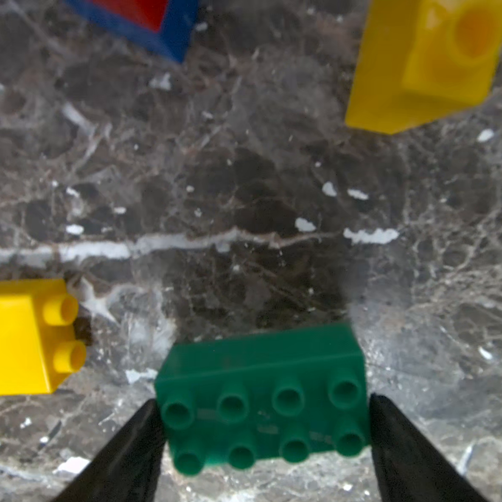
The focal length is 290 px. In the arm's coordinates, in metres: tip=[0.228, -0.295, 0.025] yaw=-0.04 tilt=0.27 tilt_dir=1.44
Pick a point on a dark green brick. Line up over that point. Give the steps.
Dark green brick: pixel (259, 375)
Where the gripper would land: (262, 408)
Offset right in the image ≈ -0.002 m
Offset up in the image ≈ 0.017 m
Image right, in the arm's axes = (cos(yaw), sin(yaw)) = (cos(-0.04), sin(-0.04)) = (0.999, -0.040)
Image up, in the arm's axes = (-sin(yaw), cos(yaw)) = (0.040, 0.999)
Move = offset right × image right + offset up × image up = -0.002 × (0.999, -0.040) + 0.017 × (0.040, 0.999) = (-0.001, 0.017) m
Goal = tip + move = (0.228, -0.295) + (-0.001, 0.017) = (0.227, -0.278) m
Distance to move = √((-0.001)² + 0.017²) = 0.017 m
Lined up before moving (within 0.02 m)? 0.017 < 0.02, so yes
